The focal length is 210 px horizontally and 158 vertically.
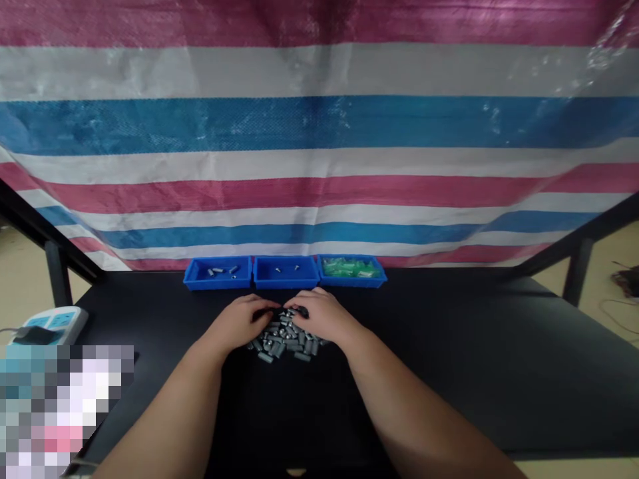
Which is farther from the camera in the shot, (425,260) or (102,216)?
(425,260)

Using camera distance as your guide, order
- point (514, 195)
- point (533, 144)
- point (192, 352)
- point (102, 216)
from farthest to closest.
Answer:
point (514, 195)
point (533, 144)
point (102, 216)
point (192, 352)

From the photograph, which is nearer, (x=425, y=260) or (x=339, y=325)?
(x=339, y=325)

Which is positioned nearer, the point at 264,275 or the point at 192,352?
the point at 192,352

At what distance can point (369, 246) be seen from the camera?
54.1 centimetres

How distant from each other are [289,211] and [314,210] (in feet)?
0.160

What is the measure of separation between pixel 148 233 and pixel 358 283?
47.8cm

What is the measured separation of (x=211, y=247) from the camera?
44.9 centimetres

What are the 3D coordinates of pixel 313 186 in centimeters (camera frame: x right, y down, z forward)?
(-1.2, -12.0, 36.1)

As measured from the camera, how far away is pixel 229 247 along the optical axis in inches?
18.04

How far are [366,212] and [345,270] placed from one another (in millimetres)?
178

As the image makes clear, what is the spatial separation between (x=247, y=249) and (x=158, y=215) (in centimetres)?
21.3

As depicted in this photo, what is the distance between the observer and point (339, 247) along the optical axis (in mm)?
527

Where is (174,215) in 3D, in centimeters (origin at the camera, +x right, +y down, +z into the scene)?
(-27.0, -5.9, 34.1)

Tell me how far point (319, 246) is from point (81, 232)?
65.3 centimetres

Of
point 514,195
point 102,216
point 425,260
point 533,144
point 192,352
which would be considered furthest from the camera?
point 425,260

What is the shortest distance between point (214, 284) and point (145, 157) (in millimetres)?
341

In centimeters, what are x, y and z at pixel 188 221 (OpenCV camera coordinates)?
(-25.3, -4.6, 36.0)

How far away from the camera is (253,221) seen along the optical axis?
0.393m

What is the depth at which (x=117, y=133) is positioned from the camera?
0.214m

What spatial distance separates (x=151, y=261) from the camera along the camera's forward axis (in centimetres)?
45.1

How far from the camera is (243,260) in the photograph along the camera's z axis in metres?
0.513

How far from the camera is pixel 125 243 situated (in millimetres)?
369
